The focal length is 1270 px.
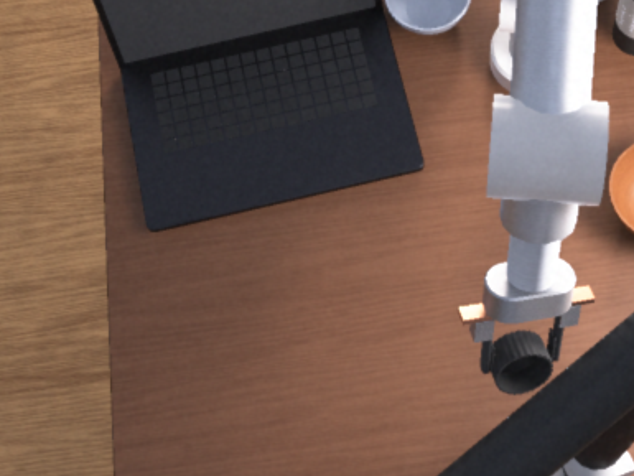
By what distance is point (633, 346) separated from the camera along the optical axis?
84.6 centimetres

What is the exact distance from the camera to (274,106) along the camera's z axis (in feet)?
5.064

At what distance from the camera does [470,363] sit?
141.8 cm

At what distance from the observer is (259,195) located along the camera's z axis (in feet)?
4.933

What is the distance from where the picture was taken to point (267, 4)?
1537 mm

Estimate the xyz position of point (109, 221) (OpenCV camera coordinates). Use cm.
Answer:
(-24.6, -2.0, 152.3)

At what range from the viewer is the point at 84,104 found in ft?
7.925

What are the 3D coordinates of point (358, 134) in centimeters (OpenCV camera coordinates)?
(4.9, -12.4, 152.0)

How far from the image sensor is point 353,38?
156.7cm

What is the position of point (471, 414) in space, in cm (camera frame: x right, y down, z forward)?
(17.0, 19.3, 139.7)

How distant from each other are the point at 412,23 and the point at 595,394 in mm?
821

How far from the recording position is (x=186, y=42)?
1.565m

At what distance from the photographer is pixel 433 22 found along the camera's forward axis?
1575 millimetres

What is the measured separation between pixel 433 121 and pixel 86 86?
1.080 metres
